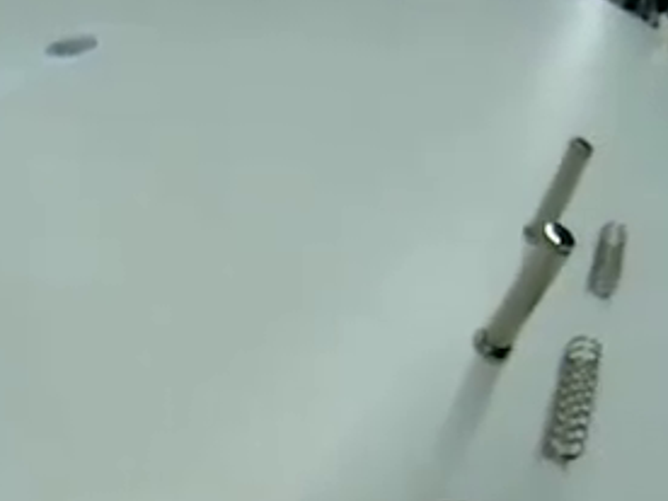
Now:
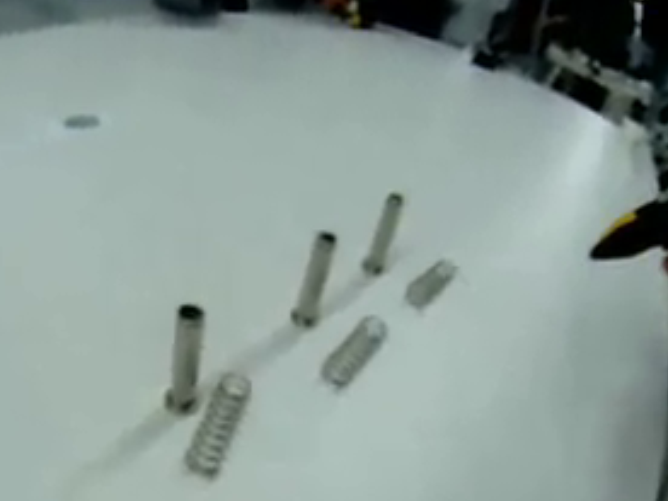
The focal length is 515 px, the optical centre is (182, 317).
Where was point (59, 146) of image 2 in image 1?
[39, 83]
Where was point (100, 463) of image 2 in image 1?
out of view
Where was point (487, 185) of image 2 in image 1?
[580, 99]
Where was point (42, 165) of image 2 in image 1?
[24, 117]
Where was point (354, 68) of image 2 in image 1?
out of view
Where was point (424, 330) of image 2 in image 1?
[613, 334]
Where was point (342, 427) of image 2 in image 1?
out of view
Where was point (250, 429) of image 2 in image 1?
out of view
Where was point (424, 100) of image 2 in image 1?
out of view
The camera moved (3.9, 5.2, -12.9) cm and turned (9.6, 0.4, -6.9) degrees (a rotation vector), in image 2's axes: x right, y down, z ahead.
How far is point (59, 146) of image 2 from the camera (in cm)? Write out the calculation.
Same point in image 1: (39, 83)
Lens distortion: too large to triangulate
Depth by eye ≈ 46.2 cm
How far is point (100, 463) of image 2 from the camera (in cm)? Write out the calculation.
Same point in image 1: out of view, so can't triangulate
Depth by eye ≈ 21.7 cm
